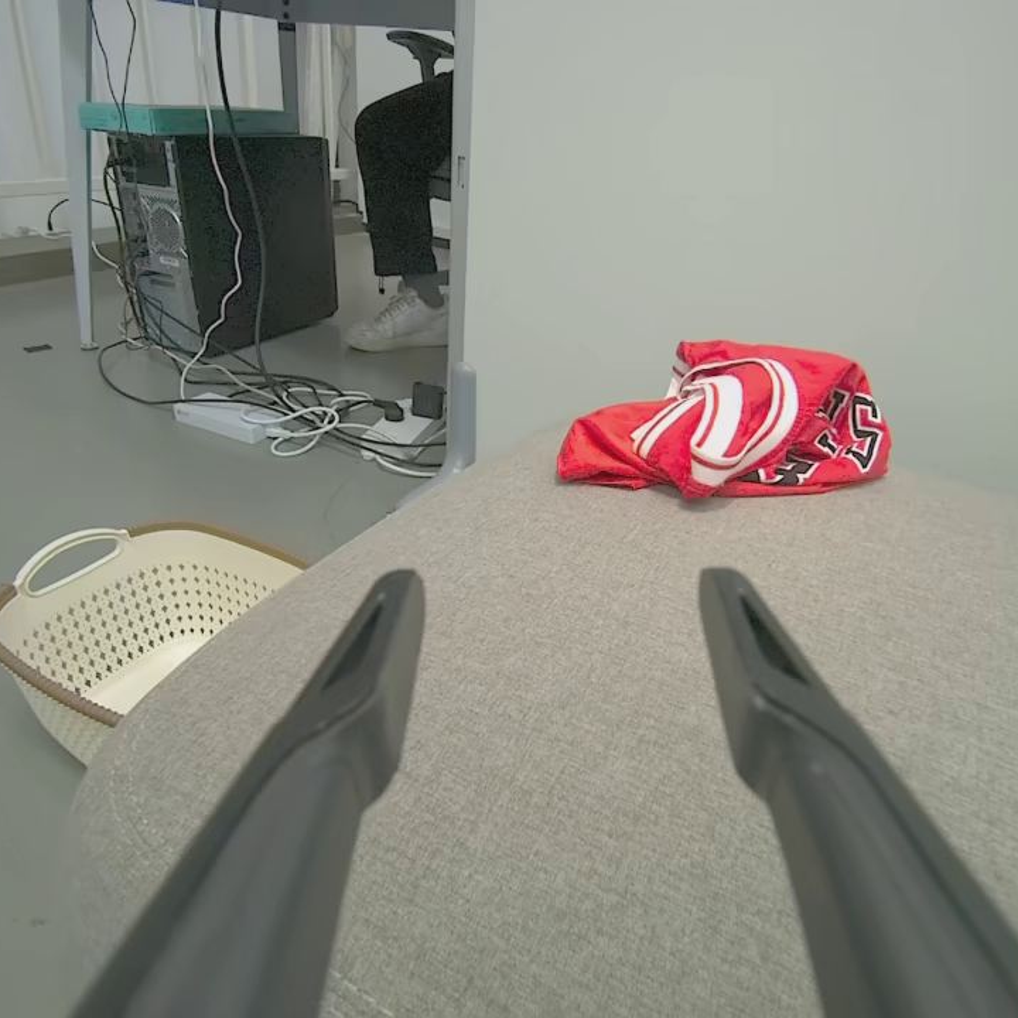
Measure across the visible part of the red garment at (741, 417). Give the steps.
True size ≈ 21.0 cm
Opposite edges: (573, 424), (879, 413)
Size in pixels = sqrt((879 - 573)^2 + (424 - 413)^2) = 306 px
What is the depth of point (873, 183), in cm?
69.6
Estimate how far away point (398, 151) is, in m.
1.56
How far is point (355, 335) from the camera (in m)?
1.89
